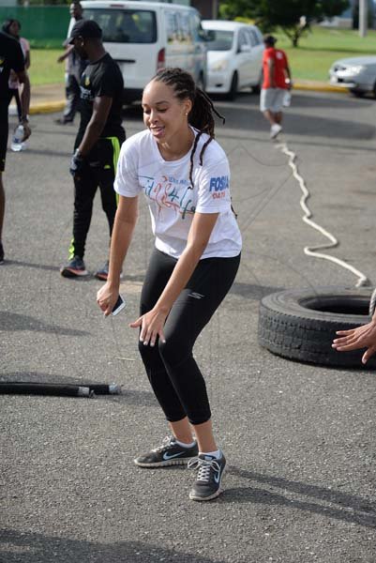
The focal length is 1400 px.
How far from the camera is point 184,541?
17.4 feet

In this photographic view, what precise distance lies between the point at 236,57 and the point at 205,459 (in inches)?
1103

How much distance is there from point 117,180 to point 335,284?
5.34 metres

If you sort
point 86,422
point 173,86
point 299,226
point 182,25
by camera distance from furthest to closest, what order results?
point 182,25, point 299,226, point 86,422, point 173,86

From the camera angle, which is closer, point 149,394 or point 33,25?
point 149,394

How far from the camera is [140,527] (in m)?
5.44

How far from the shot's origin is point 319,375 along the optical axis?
8230 millimetres

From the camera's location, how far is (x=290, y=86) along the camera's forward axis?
25648mm

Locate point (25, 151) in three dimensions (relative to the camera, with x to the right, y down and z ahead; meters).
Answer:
(-2.43, -1.94, 20.97)

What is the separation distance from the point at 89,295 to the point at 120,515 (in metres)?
4.97

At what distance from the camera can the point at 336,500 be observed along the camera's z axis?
19.3 feet

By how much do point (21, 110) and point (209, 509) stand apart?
22.4ft

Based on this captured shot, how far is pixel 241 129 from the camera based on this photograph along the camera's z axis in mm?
26504

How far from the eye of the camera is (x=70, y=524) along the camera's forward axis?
5460 millimetres

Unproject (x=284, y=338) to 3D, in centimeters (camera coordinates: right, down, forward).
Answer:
(59, 35, 854)

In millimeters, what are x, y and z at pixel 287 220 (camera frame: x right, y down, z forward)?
(1059, -655, 14931)

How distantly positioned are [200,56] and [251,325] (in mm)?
20646

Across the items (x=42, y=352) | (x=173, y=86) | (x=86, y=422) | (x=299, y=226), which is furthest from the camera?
(x=299, y=226)

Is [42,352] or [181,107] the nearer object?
[181,107]

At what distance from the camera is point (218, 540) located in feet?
17.5

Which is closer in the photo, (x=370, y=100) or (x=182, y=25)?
(x=182, y=25)

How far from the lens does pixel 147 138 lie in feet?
19.2

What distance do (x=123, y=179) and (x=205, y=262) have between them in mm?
503
